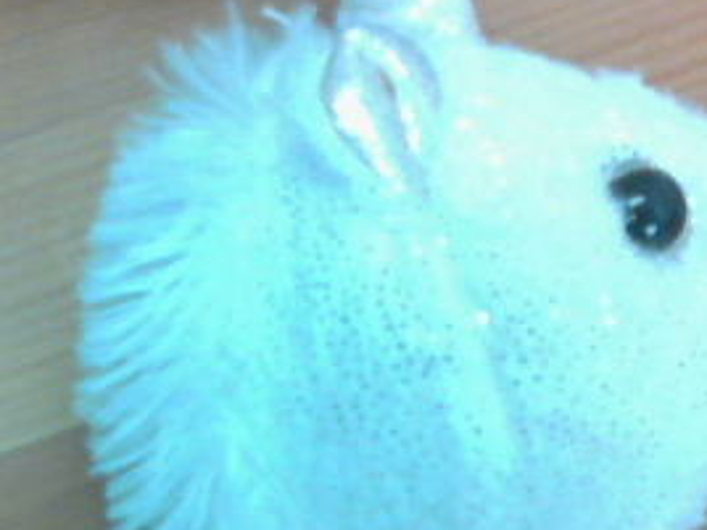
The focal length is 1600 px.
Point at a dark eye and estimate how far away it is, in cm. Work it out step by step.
Location: (652, 199)
Edges: (637, 168), (668, 246)
Apparent size = √((668 - 637)² + (246 - 168)²) = 84 px
Real size ≈ 1.0 cm
Distance from the camera = focal length · real size / apparent size = 1600 · 1.0 / 84 = 19.0 cm
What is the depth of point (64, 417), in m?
0.24
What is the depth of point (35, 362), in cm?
24.1
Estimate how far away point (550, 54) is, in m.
0.25
